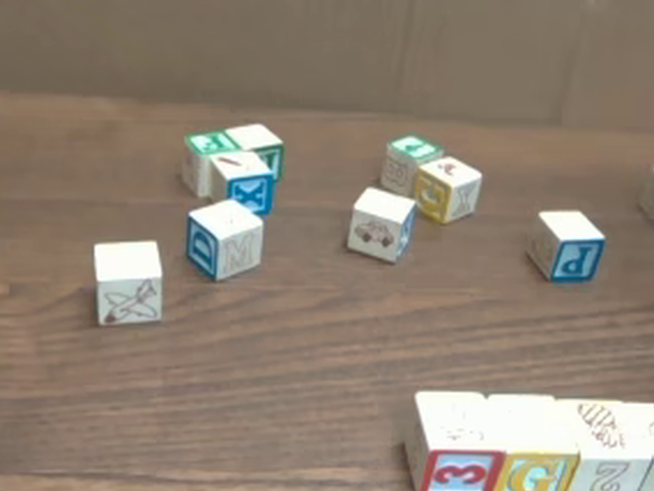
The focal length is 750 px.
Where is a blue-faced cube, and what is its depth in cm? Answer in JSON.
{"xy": [245, 183], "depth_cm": 45.7}
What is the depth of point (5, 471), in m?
0.291
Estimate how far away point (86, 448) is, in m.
0.305
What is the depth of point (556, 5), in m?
0.604
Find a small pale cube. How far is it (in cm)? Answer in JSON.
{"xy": [383, 217], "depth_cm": 43.3}
